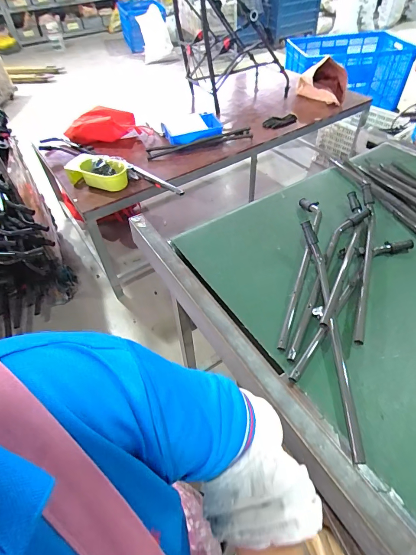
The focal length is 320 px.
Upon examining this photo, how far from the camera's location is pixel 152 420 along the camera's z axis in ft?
0.809

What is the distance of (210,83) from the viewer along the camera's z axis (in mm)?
2092

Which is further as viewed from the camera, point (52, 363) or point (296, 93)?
point (296, 93)

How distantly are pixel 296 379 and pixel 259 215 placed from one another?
20.64 inches

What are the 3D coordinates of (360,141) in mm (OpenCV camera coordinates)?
(678, -604, 1421)

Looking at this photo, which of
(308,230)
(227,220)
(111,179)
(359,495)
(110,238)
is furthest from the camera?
(110,238)

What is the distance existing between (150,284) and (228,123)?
109.1 cm

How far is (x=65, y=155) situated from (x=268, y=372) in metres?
1.687

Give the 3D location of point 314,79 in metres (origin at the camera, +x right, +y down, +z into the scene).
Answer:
(0.705, -1.309, 2.119)

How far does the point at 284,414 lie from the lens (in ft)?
1.933

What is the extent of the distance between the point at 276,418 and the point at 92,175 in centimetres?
142.3

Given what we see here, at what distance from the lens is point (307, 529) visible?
0.985ft

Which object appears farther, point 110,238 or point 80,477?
point 110,238

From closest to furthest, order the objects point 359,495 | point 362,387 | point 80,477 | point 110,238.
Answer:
point 80,477 → point 359,495 → point 362,387 → point 110,238

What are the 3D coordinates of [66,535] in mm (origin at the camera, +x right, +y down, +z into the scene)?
(-80, 146, 181)

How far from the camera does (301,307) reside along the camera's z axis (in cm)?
75.7

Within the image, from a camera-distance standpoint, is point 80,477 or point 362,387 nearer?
point 80,477

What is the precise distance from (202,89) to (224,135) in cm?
60.1

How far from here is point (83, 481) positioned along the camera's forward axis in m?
0.192

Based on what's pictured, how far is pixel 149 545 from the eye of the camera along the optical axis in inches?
8.11

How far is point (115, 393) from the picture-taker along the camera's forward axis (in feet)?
0.745

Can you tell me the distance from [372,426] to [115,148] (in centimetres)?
174.4

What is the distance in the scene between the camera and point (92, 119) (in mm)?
1802
